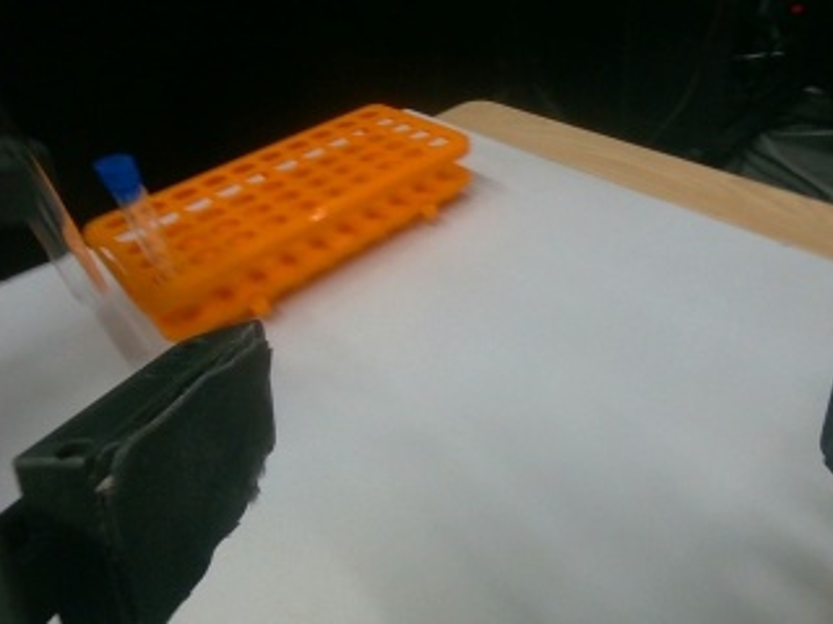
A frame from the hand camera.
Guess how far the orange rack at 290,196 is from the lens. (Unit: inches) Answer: approx. 14.9 in
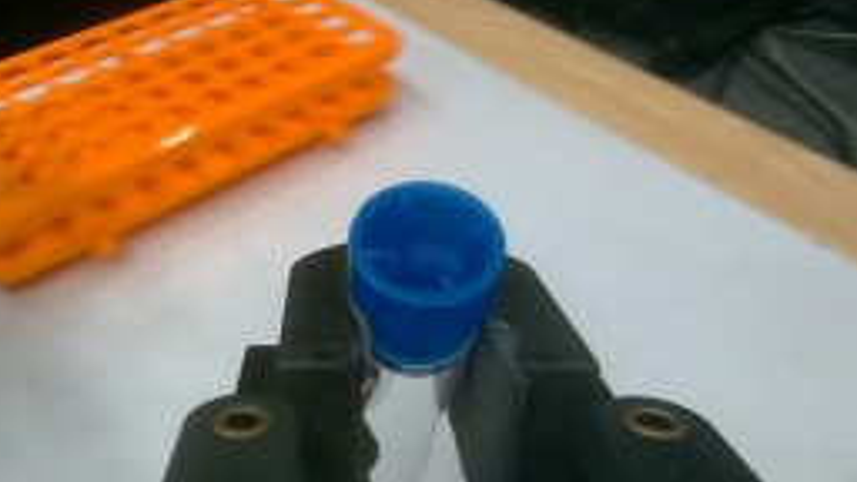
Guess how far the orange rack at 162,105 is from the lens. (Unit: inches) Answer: approx. 13.7 in
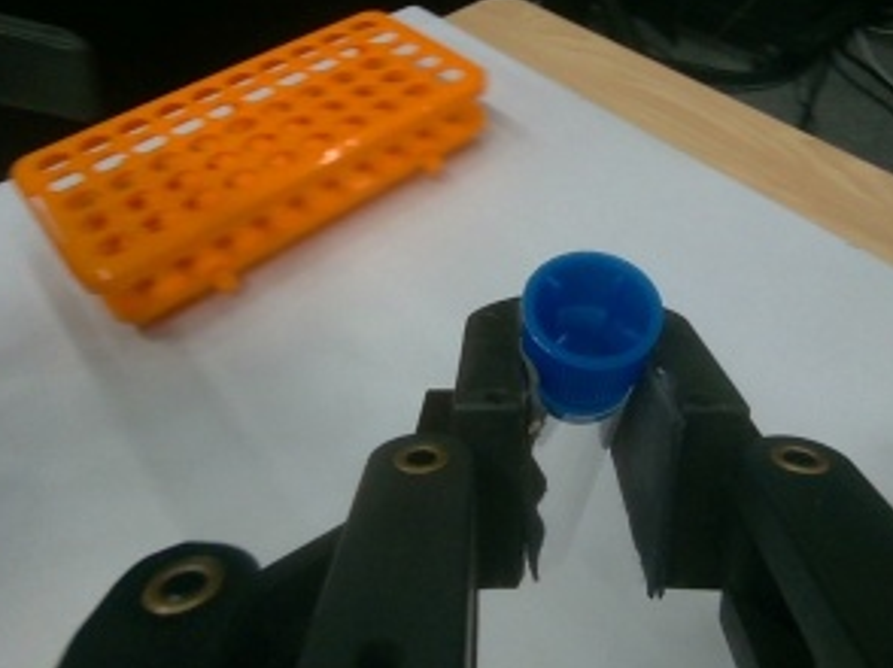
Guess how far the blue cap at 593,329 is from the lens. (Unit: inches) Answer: approx. 3.1 in
